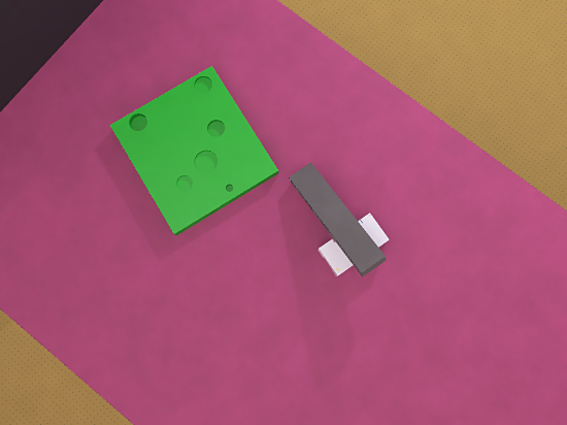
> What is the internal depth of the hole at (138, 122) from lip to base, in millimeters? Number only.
13
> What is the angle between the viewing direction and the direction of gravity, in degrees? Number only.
9
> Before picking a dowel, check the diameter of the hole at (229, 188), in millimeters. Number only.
12
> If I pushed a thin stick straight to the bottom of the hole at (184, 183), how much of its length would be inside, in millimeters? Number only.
4
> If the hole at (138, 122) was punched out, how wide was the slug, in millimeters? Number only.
30
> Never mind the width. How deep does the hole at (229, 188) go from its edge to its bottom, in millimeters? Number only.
8
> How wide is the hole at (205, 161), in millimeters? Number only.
38
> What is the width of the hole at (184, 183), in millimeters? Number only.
26
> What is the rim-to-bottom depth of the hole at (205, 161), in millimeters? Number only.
5
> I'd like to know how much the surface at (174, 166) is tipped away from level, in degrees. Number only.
0
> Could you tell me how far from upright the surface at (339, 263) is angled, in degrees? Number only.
90
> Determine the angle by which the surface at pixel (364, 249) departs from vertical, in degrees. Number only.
73
